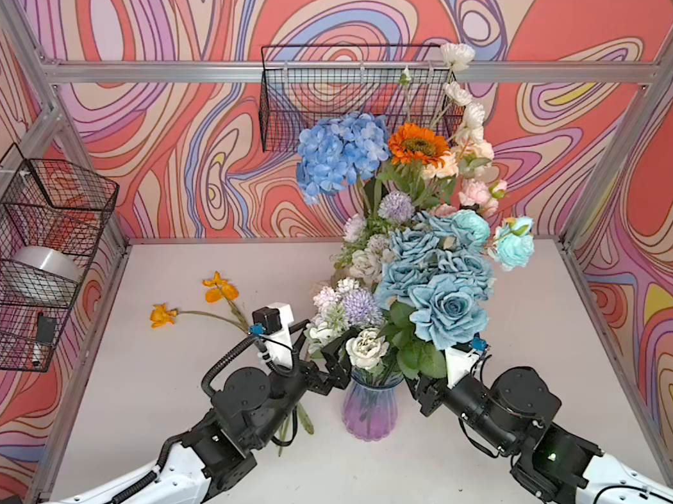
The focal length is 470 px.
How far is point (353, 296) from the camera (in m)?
0.708
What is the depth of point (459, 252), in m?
0.628
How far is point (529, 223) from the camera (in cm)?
66.4
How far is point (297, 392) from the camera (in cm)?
65.3
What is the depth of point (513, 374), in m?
0.564
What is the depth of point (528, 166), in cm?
114.0
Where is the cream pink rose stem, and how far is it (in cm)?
(476, 157), 85.0 cm
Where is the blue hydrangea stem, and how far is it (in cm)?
(331, 156), 72.6 cm
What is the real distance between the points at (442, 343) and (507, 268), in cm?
23.8
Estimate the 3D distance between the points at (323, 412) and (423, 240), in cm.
45.1
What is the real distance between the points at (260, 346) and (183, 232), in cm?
74.2
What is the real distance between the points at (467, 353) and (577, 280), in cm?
79.7
